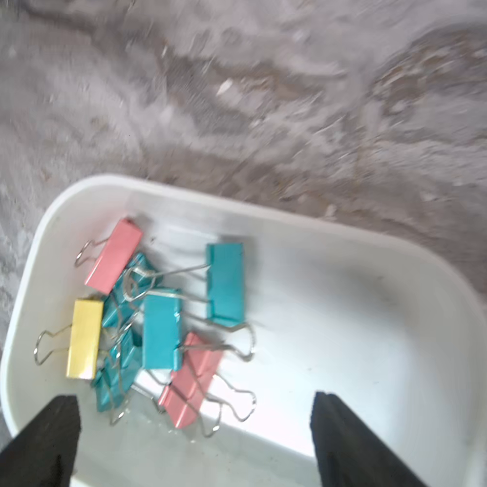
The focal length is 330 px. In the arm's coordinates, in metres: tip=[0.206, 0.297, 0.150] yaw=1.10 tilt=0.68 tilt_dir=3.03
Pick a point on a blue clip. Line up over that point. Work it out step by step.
Blue clip: pixel (163, 300)
Going straight down, the gripper lands at: (255, 338)
Offset right in the picture ≈ -0.058 m
Offset up in the picture ≈ 0.024 m
Picture right, in the arm's axes = (cos(yaw), sin(yaw)) = (cos(1.10), sin(1.10)) = (0.454, 0.891)
Picture up, in the arm's axes = (-sin(yaw), cos(yaw)) = (-0.891, 0.454)
Move = offset right × picture right + offset up × picture up = -0.058 × (0.454, 0.891) + 0.024 × (-0.891, 0.454) = (-0.048, -0.041) m
Target = tip + move = (0.206, 0.297) + (-0.048, -0.041) = (0.158, 0.256) m
Distance to move = √((-0.048)² + (-0.041)²) = 0.063 m
Already lined up (within 0.02 m)? 0.063 ≥ 0.02, so no
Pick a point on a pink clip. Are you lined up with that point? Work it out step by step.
Pink clip: pixel (185, 392)
Going straight down, the gripper lands at: (255, 338)
Offset right in the picture ≈ -0.044 m
Offset up in the picture ≈ -0.032 m
Picture right, in the arm's axes = (cos(yaw), sin(yaw)) = (cos(1.10), sin(1.10)) = (0.454, 0.891)
Picture up, in the arm's axes = (-sin(yaw), cos(yaw)) = (-0.891, 0.454)
Move = offset right × picture right + offset up × picture up = -0.044 × (0.454, 0.891) + (-0.032) × (-0.891, 0.454) = (0.009, -0.054) m
Target = tip + move = (0.206, 0.297) + (0.009, -0.054) = (0.215, 0.243) m
Distance to move = √(0.009² + (-0.054)²) = 0.055 m
Lined up (within 0.02 m)? 0.055 ≥ 0.02, so no
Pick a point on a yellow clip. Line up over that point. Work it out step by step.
Yellow clip: pixel (88, 308)
Going straight down, the gripper lands at: (255, 338)
Offset right in the picture ≈ -0.113 m
Offset up in the picture ≈ 0.018 m
Picture right, in the arm's axes = (cos(yaw), sin(yaw)) = (cos(1.10), sin(1.10)) = (0.454, 0.891)
Picture up, in the arm's axes = (-sin(yaw), cos(yaw)) = (-0.891, 0.454)
Move = offset right × picture right + offset up × picture up = -0.113 × (0.454, 0.891) + 0.018 × (-0.891, 0.454) = (-0.067, -0.093) m
Target = tip + move = (0.206, 0.297) + (-0.067, -0.093) = (0.139, 0.204) m
Distance to move = √((-0.067)² + (-0.093)²) = 0.115 m
Already lined up (within 0.02 m)? 0.115 ≥ 0.02, so no
